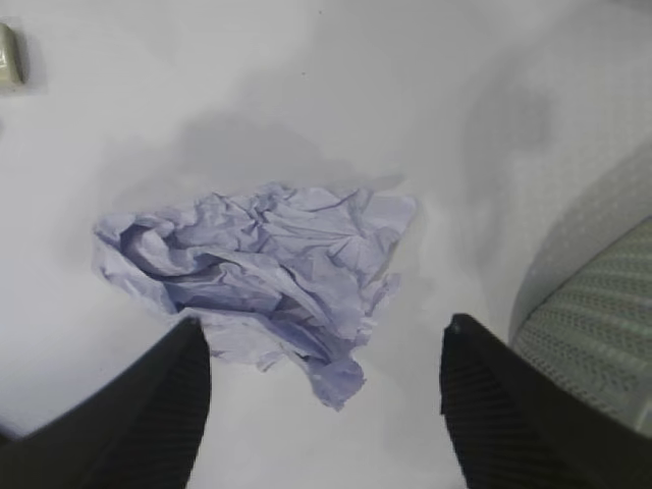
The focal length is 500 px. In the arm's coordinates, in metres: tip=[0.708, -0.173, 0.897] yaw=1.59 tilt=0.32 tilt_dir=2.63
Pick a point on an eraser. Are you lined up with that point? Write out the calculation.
Eraser: pixel (9, 55)
Going straight down, the gripper lands at: (283, 252)
Gap right in the image ≈ -0.101 m
Gap up in the image ≈ 0.078 m
Image right, in the arm's axes = (cos(yaw), sin(yaw)) = (cos(1.59), sin(1.59)) = (-0.019, 1.000)
Image up, in the arm's axes = (-sin(yaw), cos(yaw)) = (-1.000, -0.019)
Move = gap right * image right + gap up * image up = -0.101 * (-0.019, 1.000) + 0.078 * (-1.000, -0.019) = (-0.076, -0.102) m
Goal = tip + move = (0.708, -0.173) + (-0.076, -0.102) = (0.632, -0.275) m
Distance to move = sqrt((-0.076)^2 + (-0.102)^2) = 0.127 m
Lined up (within 0.02 m)? 0.127 >= 0.02, so no
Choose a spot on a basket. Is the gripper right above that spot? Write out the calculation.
Basket: pixel (602, 325)
Going straight down, the gripper lands at: (283, 252)
Gap right in the image ≈ 0.111 m
Gap up in the image ≈ -0.020 m
Image right, in the arm's axes = (cos(yaw), sin(yaw)) = (cos(1.59), sin(1.59)) = (-0.019, 1.000)
Image up, in the arm's axes = (-sin(yaw), cos(yaw)) = (-1.000, -0.019)
Move = gap right * image right + gap up * image up = 0.111 * (-0.019, 1.000) + (-0.020) * (-1.000, -0.019) = (0.018, 0.111) m
Goal = tip + move = (0.708, -0.173) + (0.018, 0.111) = (0.726, -0.062) m
Distance to move = sqrt(0.018^2 + 0.111^2) = 0.112 m
Lined up (within 0.02 m)? 0.112 >= 0.02, so no
